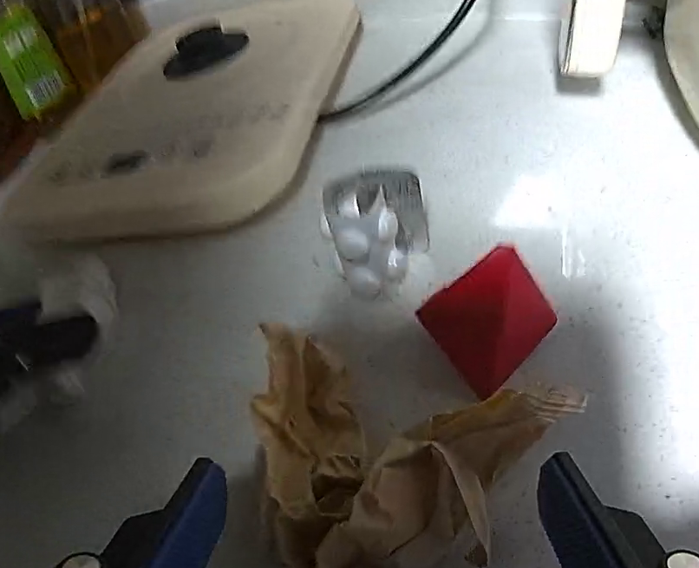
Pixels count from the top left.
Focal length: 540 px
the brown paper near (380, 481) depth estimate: 9 cm
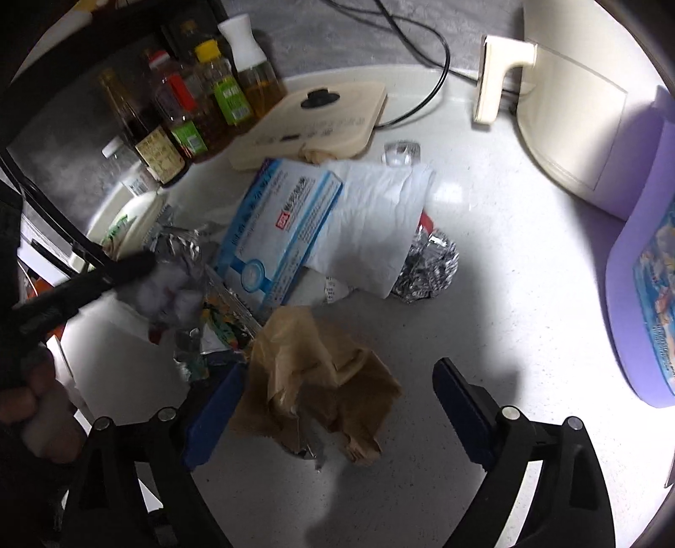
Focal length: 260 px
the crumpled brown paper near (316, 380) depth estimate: 10 cm
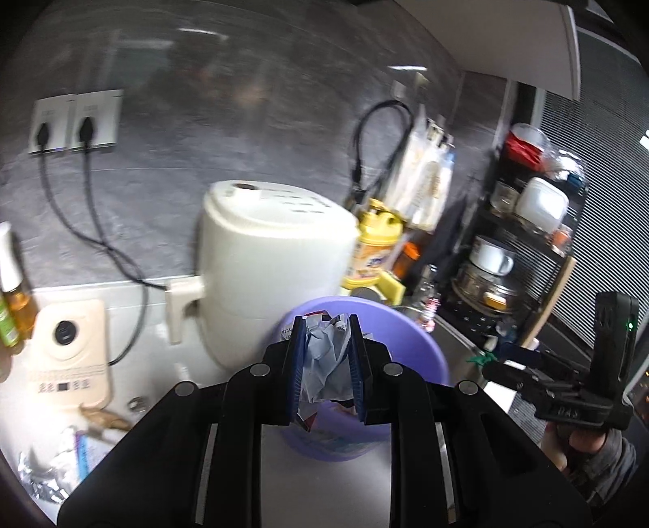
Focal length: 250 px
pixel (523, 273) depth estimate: 66 cm
